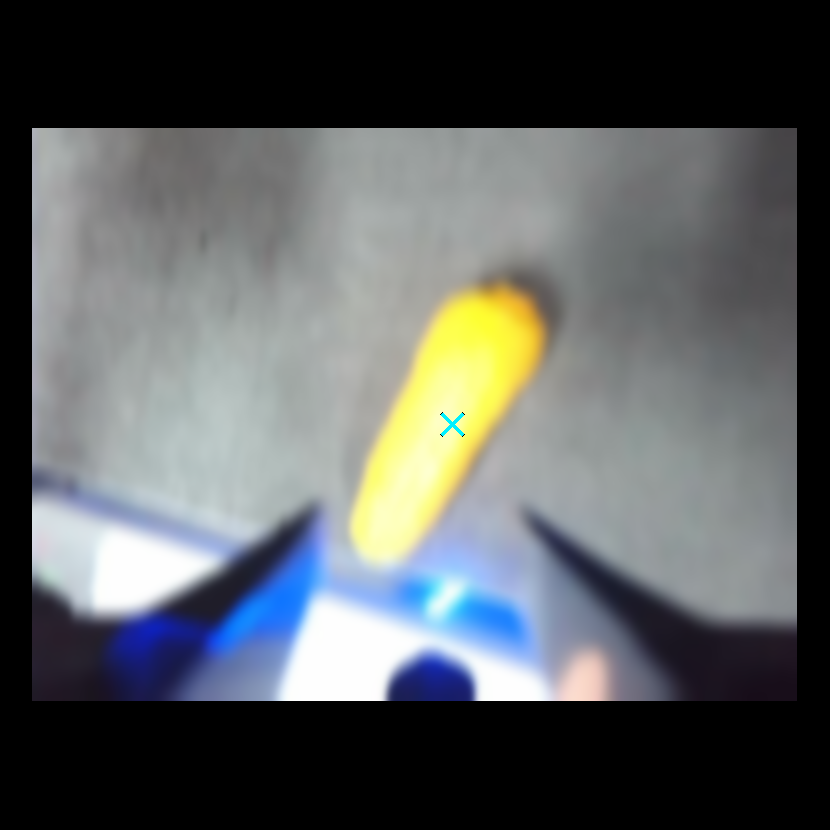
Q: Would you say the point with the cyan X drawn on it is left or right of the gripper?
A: Right.
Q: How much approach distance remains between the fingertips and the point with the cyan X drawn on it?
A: 0.087 m.
